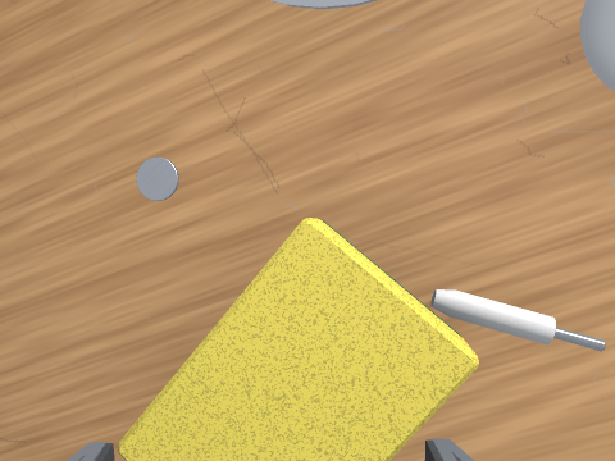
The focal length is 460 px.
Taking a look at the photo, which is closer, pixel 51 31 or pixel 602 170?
pixel 602 170

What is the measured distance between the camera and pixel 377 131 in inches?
7.14

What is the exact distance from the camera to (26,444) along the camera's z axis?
20.4cm

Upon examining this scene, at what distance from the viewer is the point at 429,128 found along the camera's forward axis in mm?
179

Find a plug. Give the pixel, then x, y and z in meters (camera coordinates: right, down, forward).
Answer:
[508,319], at (0.070, 0.031, 0.166)

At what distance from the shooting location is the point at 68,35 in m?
0.20

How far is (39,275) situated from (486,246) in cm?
18.9

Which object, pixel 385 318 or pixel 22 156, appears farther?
pixel 22 156

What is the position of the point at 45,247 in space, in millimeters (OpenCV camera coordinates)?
(-117, 8, 201)

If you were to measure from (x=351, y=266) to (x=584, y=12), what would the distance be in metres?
0.11

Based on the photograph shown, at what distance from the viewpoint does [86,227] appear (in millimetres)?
199

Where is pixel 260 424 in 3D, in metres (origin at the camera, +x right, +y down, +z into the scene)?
(-0.016, 0.067, 0.159)

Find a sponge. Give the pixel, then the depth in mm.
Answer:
(308, 366), 156 mm

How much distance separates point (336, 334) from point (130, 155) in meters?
0.12

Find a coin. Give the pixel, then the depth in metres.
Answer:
[158, 178], 0.192 metres

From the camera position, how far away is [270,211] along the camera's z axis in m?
0.19

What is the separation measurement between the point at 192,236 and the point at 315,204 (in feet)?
0.17

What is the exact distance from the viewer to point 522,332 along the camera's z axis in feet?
0.55

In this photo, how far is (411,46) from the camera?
0.18 meters
